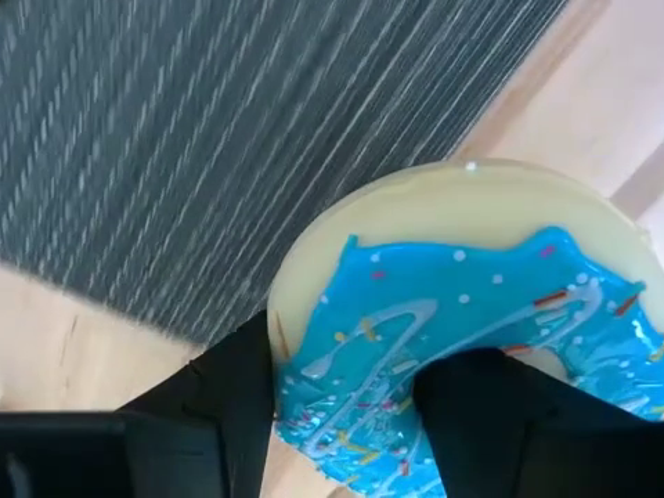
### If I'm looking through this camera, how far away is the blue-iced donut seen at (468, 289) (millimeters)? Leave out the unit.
78

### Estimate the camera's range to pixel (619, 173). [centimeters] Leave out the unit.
14.2

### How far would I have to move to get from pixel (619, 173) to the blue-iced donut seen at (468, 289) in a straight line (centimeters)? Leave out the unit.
9.6

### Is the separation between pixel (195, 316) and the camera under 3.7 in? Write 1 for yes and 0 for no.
0

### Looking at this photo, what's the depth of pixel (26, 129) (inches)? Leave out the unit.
4.7

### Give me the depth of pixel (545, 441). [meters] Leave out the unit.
0.054

